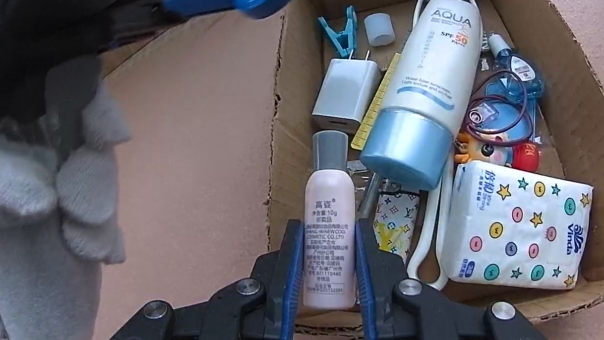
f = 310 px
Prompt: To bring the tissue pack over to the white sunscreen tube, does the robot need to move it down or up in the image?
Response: Up

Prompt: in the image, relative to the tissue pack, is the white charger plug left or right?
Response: Left

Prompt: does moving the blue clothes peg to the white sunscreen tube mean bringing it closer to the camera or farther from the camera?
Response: Closer

